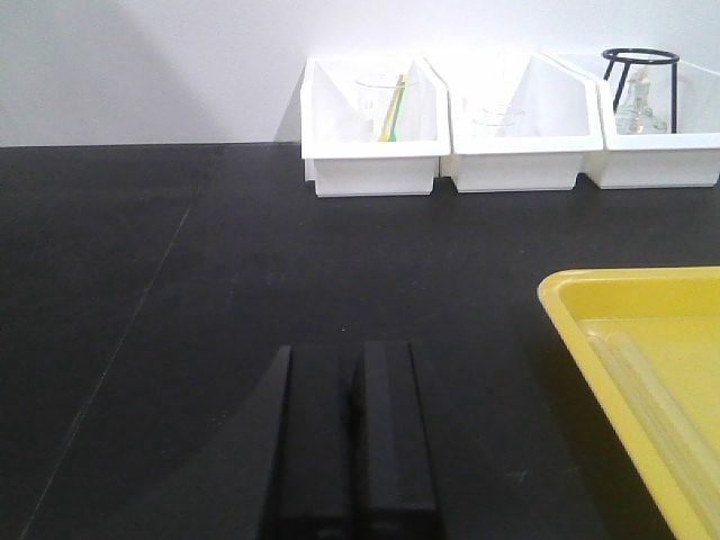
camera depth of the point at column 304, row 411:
4 in
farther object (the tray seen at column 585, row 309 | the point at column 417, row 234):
the point at column 417, row 234
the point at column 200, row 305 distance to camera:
17 in
